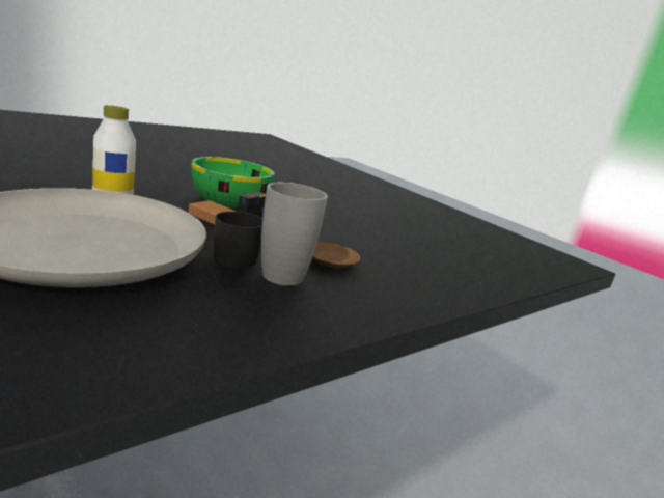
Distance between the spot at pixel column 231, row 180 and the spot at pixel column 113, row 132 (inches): 6.8 inches
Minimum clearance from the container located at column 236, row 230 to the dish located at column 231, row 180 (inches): 6.1 inches
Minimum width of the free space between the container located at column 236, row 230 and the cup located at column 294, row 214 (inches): 0.2 inches
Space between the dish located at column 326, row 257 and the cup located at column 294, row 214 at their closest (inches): 1.3 inches
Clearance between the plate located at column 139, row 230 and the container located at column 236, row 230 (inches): 0.3 inches
